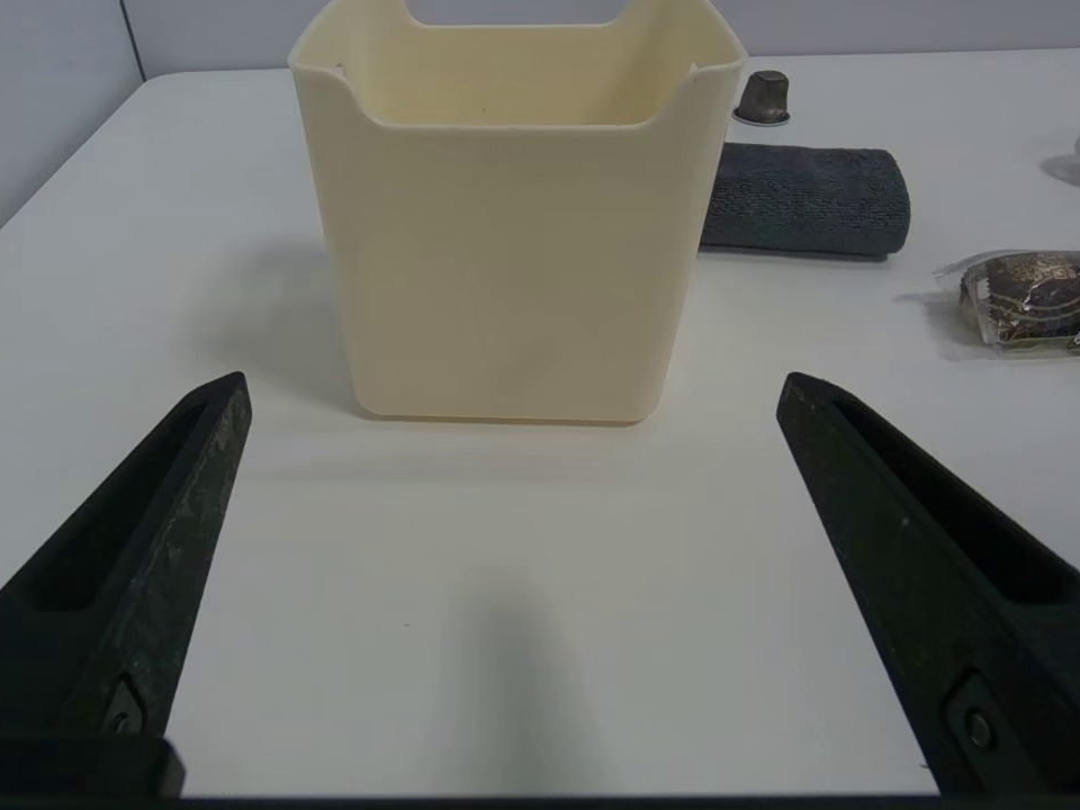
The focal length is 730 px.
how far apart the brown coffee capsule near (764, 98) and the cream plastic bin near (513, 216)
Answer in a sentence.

They're about 34.7 centimeters apart.

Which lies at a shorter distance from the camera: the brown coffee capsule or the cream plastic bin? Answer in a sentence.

The cream plastic bin is in front.

